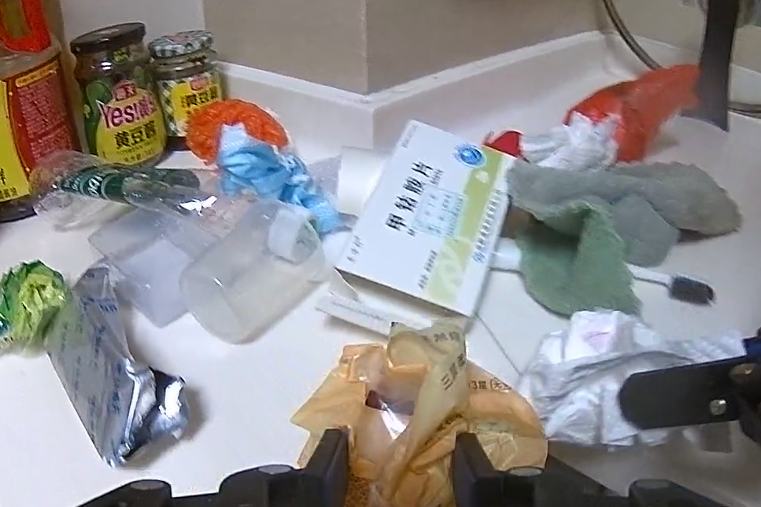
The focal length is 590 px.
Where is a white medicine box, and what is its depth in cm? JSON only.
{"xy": [426, 221], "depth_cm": 30.2}
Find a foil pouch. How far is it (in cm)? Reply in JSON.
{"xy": [111, 370], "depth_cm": 23.2}
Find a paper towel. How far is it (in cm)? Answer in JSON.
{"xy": [585, 370], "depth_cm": 19.4}
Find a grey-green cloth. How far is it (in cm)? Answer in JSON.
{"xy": [607, 221], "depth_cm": 26.8}
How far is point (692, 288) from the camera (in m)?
0.319
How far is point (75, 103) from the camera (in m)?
0.427
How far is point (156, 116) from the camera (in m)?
0.447
